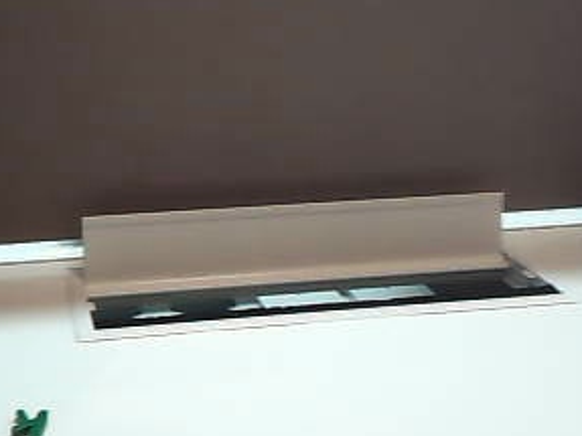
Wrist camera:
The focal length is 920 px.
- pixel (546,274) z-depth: 31 in.
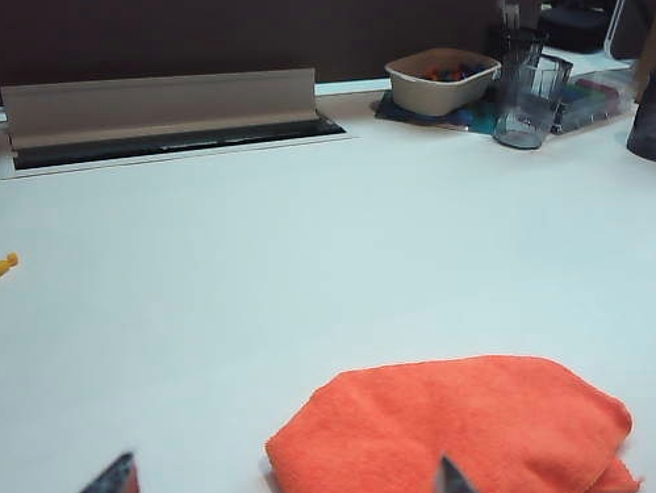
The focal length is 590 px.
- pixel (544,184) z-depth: 26 in.
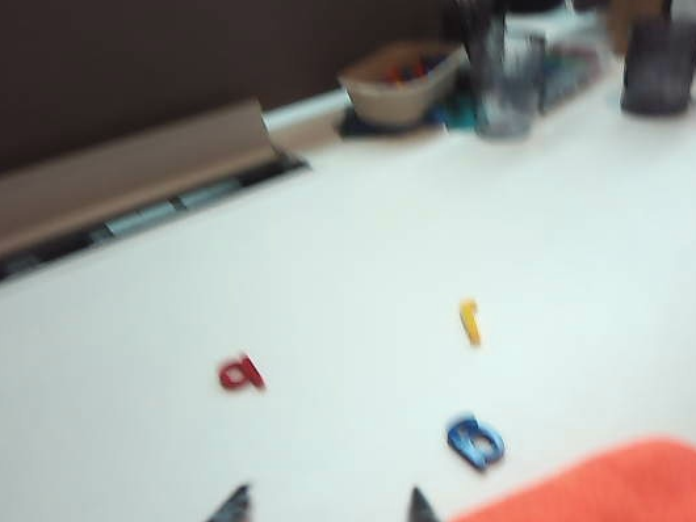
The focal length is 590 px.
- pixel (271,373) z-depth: 15 in.
